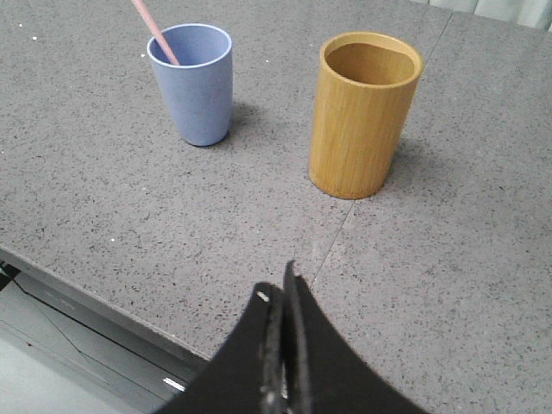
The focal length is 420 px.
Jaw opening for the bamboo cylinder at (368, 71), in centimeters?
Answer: ~7.6 centimeters.
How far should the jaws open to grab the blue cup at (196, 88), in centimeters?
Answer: ~7.0 centimeters.
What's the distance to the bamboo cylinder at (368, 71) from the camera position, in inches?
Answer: ~15.1 inches.
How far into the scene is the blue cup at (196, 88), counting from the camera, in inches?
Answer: ~15.5 inches.
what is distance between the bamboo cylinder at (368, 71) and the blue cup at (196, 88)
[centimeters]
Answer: ~15.8 centimeters.
